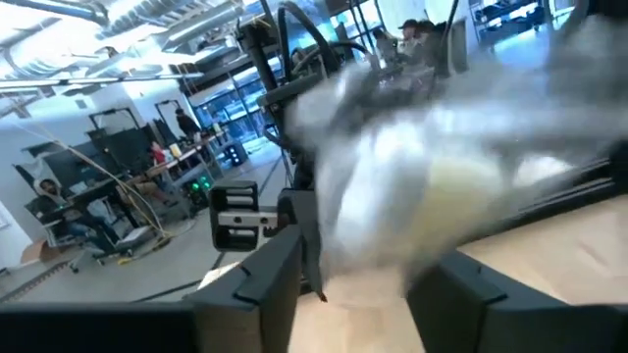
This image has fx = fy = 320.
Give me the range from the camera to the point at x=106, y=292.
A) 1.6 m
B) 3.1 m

B)

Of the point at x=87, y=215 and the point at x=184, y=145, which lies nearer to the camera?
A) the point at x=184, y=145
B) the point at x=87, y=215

B)

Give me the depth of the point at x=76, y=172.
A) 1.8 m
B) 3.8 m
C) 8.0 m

B)

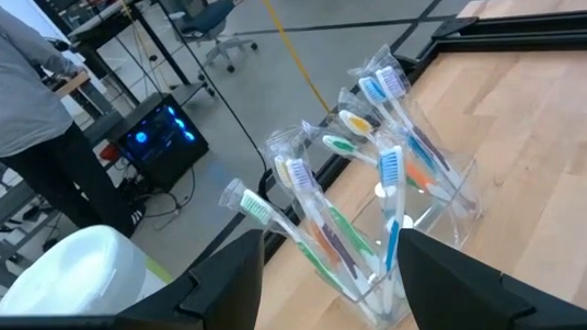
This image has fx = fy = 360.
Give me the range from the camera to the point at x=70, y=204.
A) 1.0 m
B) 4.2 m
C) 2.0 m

C)

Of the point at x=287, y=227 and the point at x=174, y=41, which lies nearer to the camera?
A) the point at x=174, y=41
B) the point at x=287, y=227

B)

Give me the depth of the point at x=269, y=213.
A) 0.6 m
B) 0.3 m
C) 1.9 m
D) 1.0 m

B)

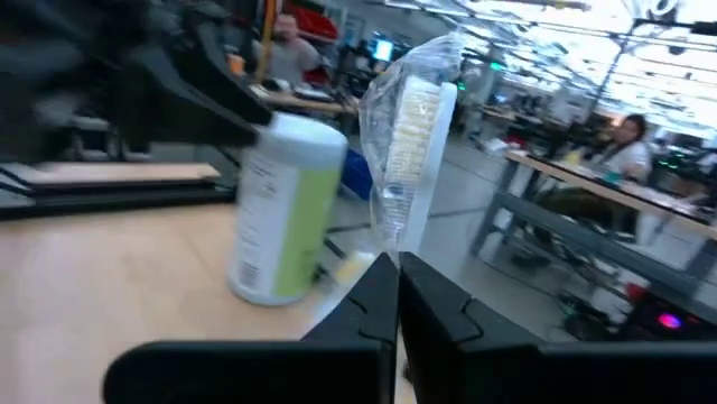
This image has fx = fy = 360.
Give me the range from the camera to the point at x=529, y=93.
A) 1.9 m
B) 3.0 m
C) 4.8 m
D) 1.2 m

C)

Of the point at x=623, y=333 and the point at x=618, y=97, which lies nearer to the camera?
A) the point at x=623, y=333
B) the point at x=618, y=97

A)

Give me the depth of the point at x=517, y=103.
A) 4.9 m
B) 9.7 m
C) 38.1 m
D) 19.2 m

A)

